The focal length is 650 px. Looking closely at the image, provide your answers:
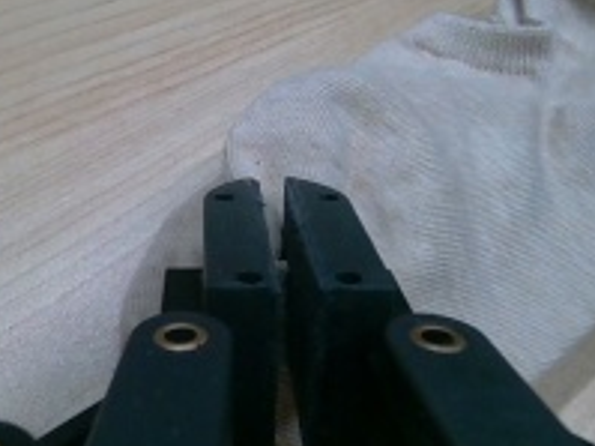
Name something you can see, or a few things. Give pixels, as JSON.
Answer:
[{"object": "sock", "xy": [497, 154]}]

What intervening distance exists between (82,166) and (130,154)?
0.040 ft

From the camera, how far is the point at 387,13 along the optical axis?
8.40 inches

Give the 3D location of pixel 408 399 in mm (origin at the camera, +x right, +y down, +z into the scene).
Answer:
(10, 17, 66)

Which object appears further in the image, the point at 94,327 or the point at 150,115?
the point at 150,115

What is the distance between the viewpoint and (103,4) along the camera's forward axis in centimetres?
18.5

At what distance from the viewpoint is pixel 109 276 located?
0.136 m

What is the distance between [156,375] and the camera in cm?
6.2

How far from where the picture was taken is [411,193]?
119 millimetres

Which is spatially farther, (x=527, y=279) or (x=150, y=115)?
(x=150, y=115)

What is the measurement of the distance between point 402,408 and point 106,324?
0.262 ft

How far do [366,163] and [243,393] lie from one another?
57 millimetres

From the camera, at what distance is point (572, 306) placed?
0.141 meters

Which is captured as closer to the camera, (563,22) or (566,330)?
(566,330)

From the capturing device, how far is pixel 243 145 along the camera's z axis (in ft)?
0.382

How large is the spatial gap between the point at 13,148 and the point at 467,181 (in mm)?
103

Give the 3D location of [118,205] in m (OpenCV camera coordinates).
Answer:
(-0.042, -0.004, 0.147)

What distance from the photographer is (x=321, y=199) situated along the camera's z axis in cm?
9.4
